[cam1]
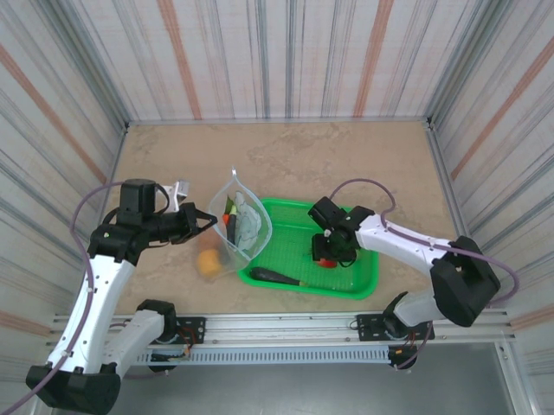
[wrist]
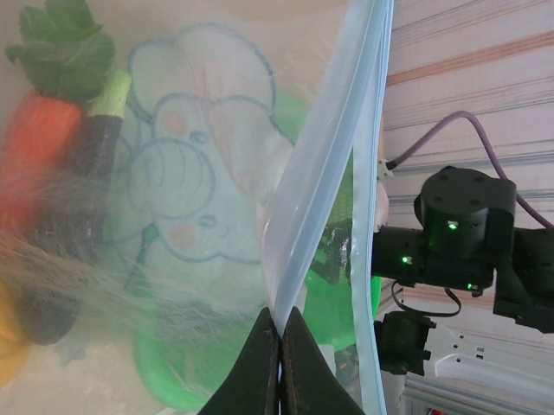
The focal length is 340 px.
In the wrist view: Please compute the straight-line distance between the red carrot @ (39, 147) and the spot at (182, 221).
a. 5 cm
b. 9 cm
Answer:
b
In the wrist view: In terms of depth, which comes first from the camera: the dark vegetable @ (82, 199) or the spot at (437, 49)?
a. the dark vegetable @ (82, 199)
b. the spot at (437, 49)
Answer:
a
